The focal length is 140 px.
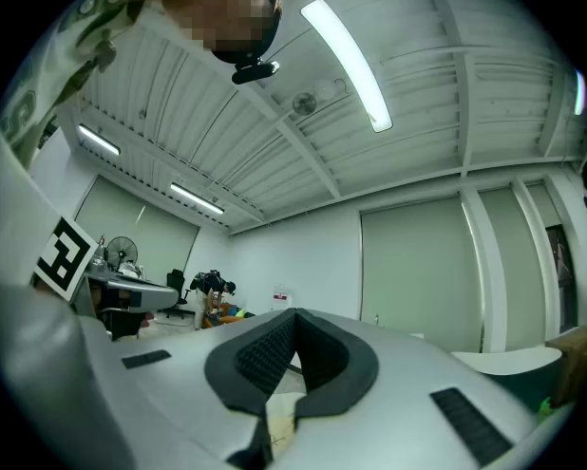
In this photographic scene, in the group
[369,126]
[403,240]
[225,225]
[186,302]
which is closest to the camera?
[369,126]

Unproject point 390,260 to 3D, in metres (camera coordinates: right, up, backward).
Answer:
(1.247, -0.323, -1.615)

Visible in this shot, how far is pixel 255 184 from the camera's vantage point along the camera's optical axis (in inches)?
97.19

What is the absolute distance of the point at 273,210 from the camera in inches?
125.77

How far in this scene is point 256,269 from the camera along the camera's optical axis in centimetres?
304.9

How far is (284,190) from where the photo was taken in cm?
250.7

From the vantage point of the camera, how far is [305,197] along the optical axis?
8.573ft

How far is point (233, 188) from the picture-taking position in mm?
2653

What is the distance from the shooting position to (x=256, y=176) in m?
2.263

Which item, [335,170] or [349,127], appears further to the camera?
[335,170]

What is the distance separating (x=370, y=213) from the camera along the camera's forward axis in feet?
6.698

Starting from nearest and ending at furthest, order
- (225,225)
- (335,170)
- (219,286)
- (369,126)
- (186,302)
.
(369,126)
(335,170)
(219,286)
(186,302)
(225,225)

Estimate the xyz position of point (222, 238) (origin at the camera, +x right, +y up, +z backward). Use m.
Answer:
(-2.320, -0.116, -4.446)

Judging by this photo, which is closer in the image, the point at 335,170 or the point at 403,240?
the point at 403,240

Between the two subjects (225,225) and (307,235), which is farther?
(225,225)

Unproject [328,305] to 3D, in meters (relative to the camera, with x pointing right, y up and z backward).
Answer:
(0.466, -0.947, -1.785)

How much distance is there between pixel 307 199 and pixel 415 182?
177.9 centimetres

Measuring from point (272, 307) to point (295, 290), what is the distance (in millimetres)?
459

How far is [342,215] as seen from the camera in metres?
2.241

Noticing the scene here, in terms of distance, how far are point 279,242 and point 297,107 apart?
2323mm

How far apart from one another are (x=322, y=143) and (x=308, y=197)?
1.109m

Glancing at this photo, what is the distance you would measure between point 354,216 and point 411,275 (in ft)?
3.782

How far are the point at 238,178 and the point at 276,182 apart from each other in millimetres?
690
